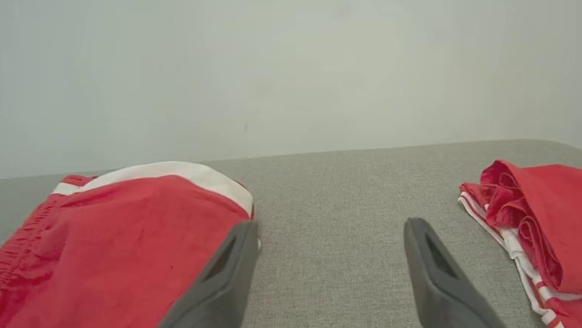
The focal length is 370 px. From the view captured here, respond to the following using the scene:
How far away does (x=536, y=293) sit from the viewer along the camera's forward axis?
206mm

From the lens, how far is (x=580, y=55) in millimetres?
564

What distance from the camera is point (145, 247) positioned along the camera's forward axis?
0.685 ft

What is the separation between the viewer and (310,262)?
0.272 m

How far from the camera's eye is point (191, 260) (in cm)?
21.4

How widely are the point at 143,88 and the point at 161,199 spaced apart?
495mm

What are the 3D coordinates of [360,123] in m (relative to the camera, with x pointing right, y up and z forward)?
(0.122, 0.071, 0.650)

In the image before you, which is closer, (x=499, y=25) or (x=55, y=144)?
(x=499, y=25)

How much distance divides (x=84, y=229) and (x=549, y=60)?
67.7cm

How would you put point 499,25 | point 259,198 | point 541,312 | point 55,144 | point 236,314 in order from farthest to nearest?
point 55,144 > point 499,25 > point 259,198 > point 541,312 > point 236,314

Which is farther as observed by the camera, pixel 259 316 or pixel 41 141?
pixel 41 141

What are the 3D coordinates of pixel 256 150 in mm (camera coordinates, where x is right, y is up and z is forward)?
(-59, 24, 688)

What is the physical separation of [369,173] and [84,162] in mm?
571

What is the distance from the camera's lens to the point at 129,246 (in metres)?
0.207

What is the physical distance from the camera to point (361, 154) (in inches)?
18.73

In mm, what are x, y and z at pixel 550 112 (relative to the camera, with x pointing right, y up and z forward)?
(451, 94, 598)

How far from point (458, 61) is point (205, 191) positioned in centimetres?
50.5

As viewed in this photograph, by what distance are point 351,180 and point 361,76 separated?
28.9 cm

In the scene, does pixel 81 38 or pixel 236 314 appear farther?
pixel 81 38

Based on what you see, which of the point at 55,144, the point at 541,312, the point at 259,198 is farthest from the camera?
the point at 55,144

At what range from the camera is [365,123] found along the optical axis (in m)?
0.649

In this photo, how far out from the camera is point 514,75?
1.930ft

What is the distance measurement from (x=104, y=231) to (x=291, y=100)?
0.476 metres
